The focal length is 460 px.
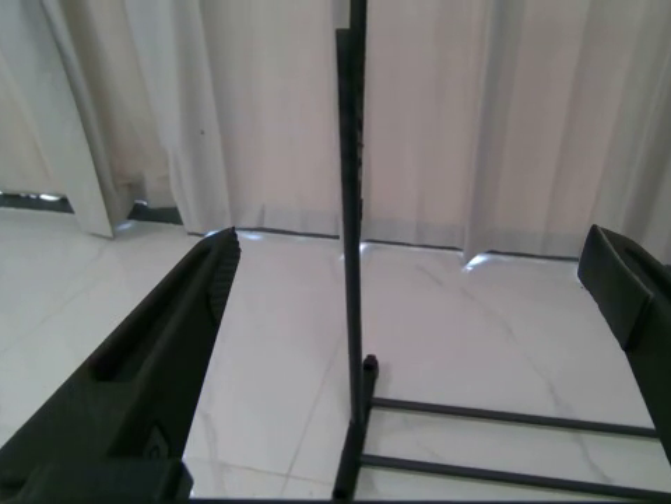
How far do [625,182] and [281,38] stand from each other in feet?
3.49

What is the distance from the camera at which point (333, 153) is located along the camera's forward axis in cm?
141.5

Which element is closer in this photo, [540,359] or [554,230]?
[540,359]

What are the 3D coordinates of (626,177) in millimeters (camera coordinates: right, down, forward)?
(830, -213, 1216)

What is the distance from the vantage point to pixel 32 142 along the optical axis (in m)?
1.67

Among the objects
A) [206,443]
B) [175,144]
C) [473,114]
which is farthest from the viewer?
[175,144]

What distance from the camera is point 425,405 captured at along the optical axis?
0.95 meters

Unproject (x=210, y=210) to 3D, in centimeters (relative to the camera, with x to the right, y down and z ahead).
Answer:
(-42.8, -14.2, 161.6)

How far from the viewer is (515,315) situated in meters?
1.22

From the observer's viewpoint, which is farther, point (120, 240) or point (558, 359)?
point (120, 240)

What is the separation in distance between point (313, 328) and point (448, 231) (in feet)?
1.93

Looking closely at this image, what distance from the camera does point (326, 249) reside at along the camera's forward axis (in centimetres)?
153.4

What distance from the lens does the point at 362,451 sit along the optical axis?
0.88 metres

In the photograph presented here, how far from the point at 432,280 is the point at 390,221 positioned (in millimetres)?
271

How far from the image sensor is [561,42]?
113.7cm

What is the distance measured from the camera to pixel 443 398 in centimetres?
98.3

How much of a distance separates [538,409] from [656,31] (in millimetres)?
965

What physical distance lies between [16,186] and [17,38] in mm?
640

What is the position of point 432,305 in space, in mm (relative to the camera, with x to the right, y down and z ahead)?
(278, 153, 1266)

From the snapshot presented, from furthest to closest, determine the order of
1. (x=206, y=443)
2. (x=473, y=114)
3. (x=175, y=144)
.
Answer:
1. (x=175, y=144)
2. (x=473, y=114)
3. (x=206, y=443)

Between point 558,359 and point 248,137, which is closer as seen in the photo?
point 558,359

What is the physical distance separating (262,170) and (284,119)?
0.20 m

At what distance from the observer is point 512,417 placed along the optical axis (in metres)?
0.91
